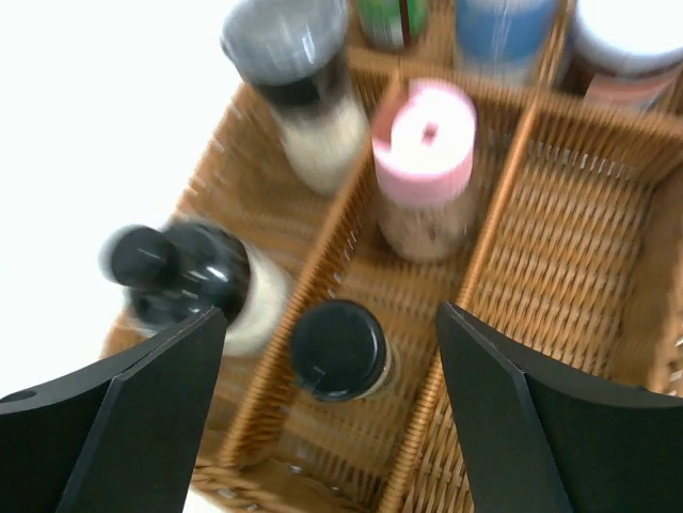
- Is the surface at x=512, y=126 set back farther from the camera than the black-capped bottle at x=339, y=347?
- yes
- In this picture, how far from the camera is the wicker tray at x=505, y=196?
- 23.6 cm
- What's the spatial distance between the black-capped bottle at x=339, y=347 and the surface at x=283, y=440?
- 12.8 cm
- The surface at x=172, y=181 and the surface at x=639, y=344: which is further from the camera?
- the surface at x=172, y=181
